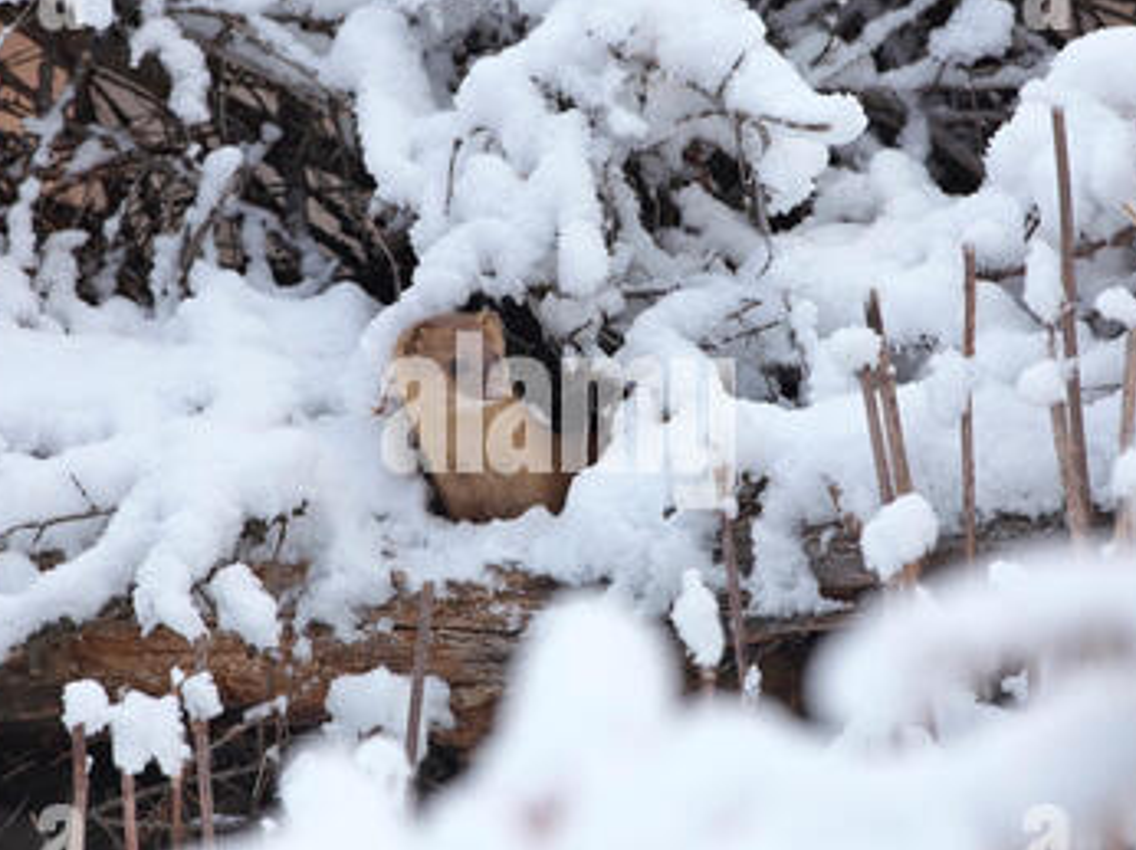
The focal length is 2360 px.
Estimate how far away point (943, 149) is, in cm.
147.8
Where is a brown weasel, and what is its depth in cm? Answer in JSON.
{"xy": [474, 421], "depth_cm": 119.5}
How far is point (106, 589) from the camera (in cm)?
118.1
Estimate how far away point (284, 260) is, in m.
1.522
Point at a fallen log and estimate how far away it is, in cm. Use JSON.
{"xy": [385, 641], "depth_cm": 120.6}
